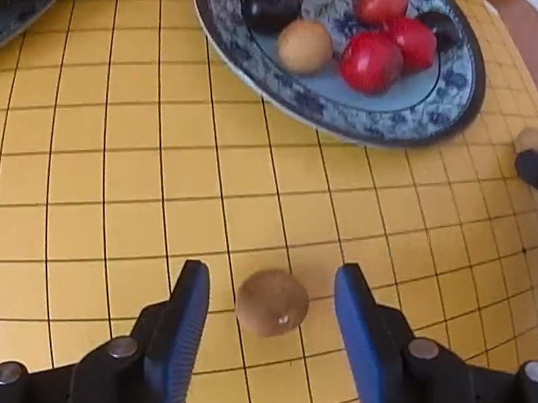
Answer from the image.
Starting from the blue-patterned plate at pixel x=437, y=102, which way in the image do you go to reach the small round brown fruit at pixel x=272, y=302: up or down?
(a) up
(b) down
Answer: b
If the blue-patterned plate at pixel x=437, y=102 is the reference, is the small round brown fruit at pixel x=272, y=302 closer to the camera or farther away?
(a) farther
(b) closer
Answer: b
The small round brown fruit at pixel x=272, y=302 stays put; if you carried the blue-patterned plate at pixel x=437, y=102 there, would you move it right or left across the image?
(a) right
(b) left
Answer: b
